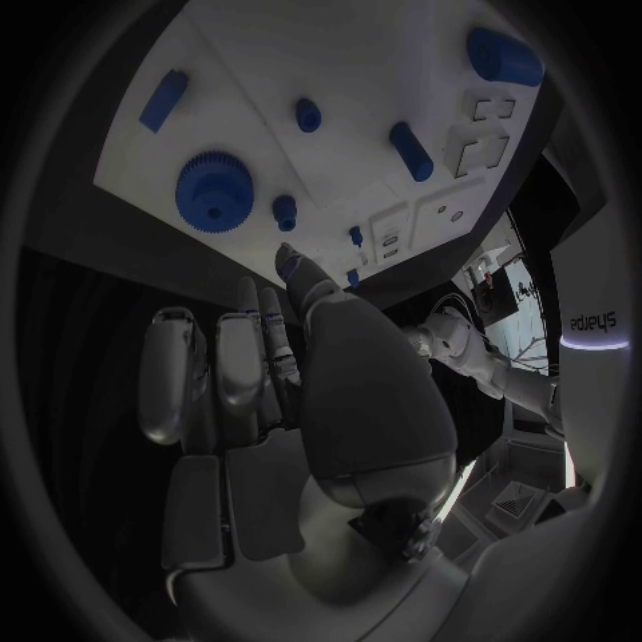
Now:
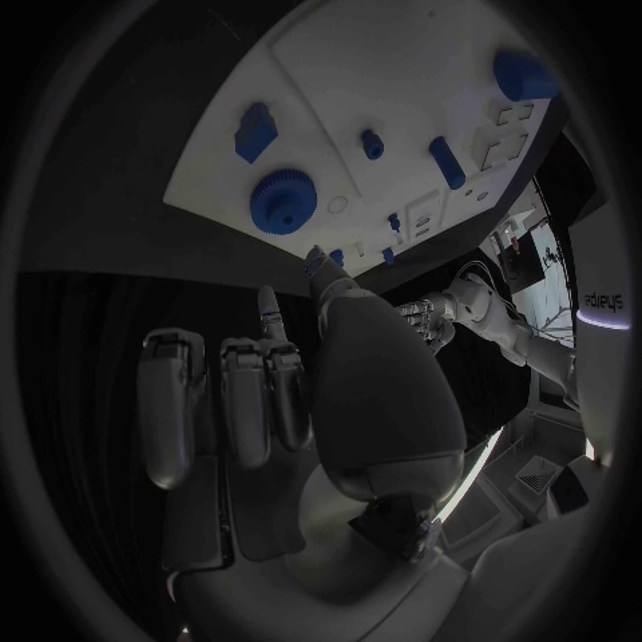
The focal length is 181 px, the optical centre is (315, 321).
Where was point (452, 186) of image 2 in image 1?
[417, 176]
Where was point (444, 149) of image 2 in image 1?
[407, 134]
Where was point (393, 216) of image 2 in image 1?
[355, 229]
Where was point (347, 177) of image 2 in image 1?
[290, 169]
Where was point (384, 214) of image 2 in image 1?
[344, 226]
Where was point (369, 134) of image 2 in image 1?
[304, 102]
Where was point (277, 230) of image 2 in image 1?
[205, 226]
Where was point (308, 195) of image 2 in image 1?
[242, 186]
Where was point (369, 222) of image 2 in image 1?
[326, 234]
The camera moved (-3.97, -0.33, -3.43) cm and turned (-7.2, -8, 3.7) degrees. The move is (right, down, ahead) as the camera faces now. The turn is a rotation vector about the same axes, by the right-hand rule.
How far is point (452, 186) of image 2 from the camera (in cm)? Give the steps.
In image 1: (417, 176)
Lens distortion: too large to triangulate
Depth ≈ 10.8 cm
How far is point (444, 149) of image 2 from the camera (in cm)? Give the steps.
In image 1: (407, 134)
Lens distortion: too large to triangulate
Depth ≈ 10.2 cm
